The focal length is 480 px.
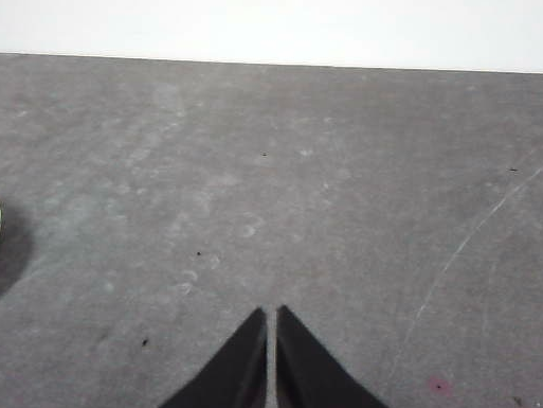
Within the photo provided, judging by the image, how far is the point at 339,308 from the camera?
289 millimetres

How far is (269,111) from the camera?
21.88 inches

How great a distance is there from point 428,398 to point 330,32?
1.814ft

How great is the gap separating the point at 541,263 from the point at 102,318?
28.7 cm

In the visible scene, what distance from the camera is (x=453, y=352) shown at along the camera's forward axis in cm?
26.1

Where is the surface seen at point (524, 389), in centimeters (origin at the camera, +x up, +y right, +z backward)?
(-9.4, 12.8, -24.2)

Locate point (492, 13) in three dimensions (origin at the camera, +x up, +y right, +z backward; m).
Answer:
(0.251, 0.290, -0.634)

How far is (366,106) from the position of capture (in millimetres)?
568

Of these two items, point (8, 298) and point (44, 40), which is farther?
point (44, 40)

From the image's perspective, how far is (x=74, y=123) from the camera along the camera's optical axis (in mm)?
524

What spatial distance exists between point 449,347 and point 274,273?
0.114 meters

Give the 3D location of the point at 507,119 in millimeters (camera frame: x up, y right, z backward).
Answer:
(94, 261, -532)

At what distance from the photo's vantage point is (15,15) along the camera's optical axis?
725mm

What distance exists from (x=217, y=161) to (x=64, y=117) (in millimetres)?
211

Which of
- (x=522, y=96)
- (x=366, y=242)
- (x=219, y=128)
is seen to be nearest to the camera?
(x=366, y=242)

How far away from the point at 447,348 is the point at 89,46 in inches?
26.83

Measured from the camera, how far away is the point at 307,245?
34.2 cm

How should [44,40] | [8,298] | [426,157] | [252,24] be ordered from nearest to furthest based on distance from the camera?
[8,298], [426,157], [252,24], [44,40]

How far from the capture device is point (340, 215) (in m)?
0.375

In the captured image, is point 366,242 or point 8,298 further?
point 366,242

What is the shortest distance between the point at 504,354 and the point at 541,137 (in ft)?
1.036

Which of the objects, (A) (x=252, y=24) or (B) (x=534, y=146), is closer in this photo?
(B) (x=534, y=146)

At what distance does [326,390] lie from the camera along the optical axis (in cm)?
8.1
